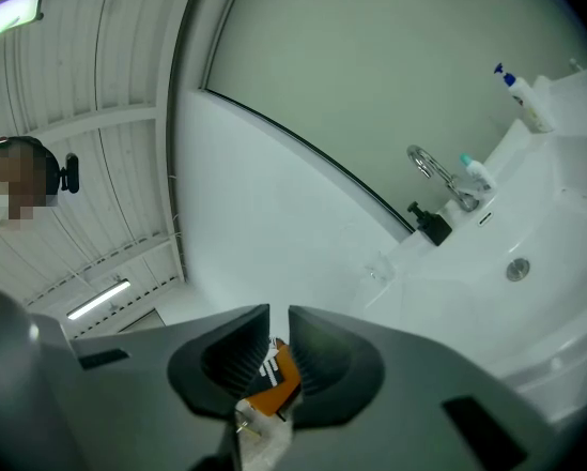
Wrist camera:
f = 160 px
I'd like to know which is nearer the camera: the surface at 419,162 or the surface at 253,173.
The surface at 419,162.
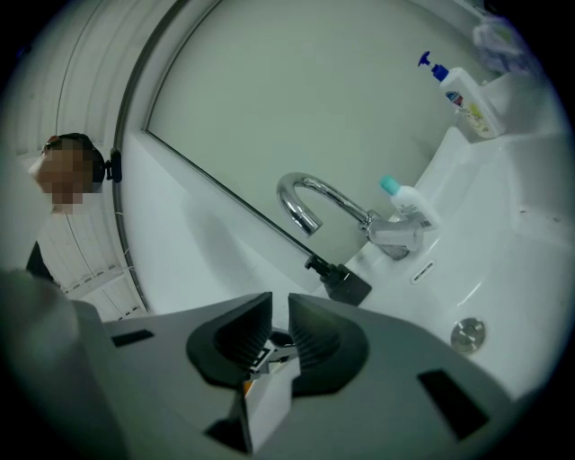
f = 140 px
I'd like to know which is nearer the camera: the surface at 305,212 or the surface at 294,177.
The surface at 305,212.
